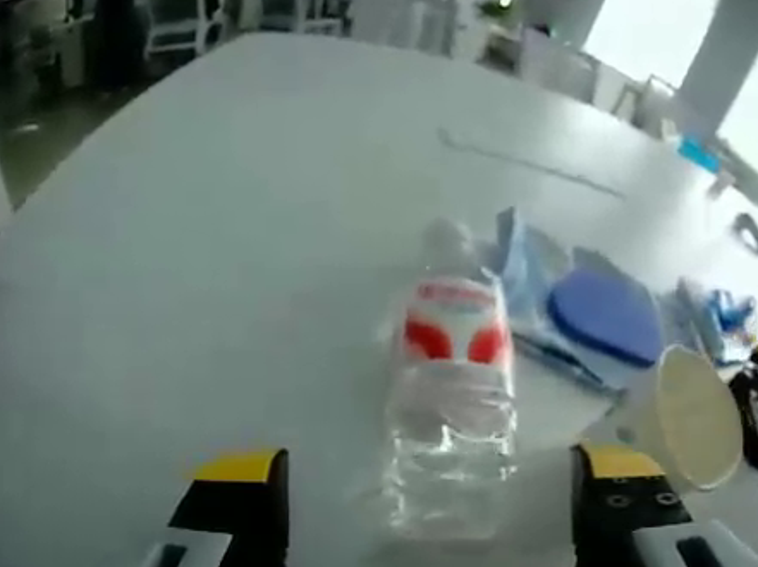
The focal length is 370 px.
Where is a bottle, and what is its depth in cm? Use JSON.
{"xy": [451, 394], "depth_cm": 13.3}
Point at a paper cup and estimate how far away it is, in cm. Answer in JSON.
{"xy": [684, 397], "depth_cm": 13.6}
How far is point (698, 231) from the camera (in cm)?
49.9
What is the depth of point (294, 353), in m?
0.184
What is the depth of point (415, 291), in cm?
16.7
